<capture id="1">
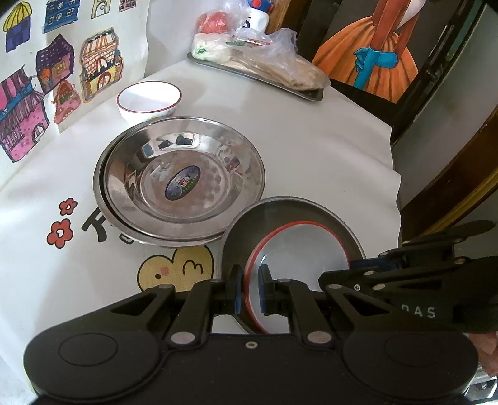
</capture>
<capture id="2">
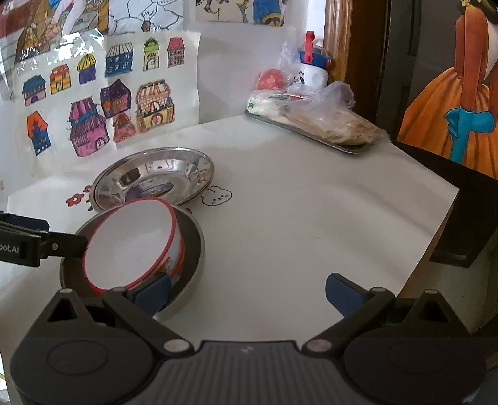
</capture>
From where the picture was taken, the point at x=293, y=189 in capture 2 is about thirty-four centimetres away.
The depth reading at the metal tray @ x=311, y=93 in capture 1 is forty-three centimetres.
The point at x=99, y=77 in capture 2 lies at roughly thirty-four centimetres from the camera.
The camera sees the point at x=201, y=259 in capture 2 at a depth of seventeen centimetres.
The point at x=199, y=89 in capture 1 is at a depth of thirty-six centimetres.
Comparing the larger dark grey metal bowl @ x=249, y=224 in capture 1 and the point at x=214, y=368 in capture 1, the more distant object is the larger dark grey metal bowl @ x=249, y=224 in capture 1.
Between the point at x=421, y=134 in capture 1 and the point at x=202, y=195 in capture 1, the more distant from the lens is the point at x=421, y=134 in capture 1.
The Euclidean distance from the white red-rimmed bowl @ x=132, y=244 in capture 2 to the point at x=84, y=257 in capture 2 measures five centimetres.
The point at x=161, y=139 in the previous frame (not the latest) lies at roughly twenty-four centimetres from the camera.
